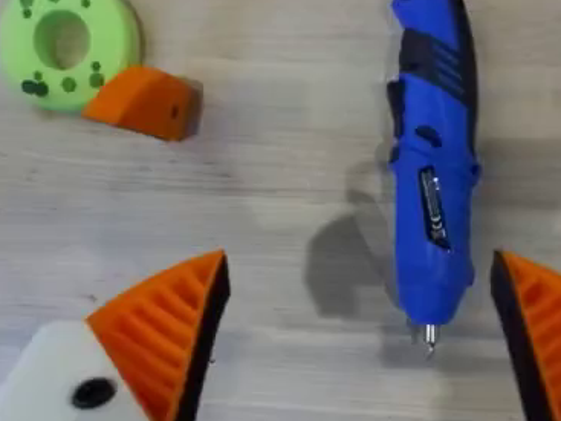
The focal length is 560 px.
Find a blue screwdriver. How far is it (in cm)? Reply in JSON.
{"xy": [433, 91], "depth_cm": 32.8}
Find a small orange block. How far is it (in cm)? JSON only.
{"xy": [144, 100], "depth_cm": 31.2}
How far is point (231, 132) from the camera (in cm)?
37.6
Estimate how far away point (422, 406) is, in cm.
38.4
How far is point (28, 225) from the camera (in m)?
0.391
